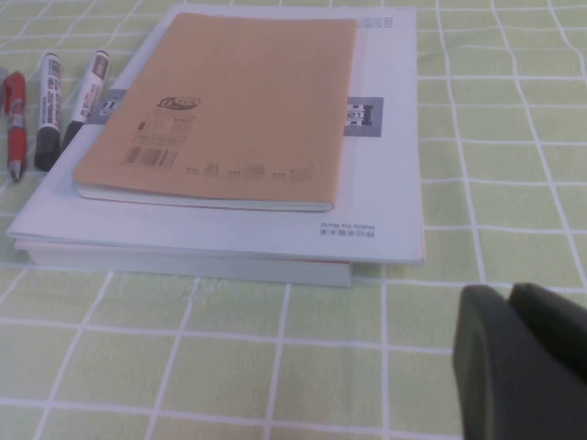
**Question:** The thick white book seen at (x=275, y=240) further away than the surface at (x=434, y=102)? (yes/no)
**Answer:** No.

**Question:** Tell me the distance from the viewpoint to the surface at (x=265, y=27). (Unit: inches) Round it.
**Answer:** 17 in or so.

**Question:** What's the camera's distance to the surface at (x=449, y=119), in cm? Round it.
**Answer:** It's roughly 37 cm from the lens.

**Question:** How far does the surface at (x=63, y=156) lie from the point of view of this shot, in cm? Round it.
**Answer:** I'd say 34 cm.

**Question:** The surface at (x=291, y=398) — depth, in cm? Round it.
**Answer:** It's about 24 cm away.

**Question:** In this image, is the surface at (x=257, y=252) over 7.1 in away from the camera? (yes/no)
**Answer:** Yes.

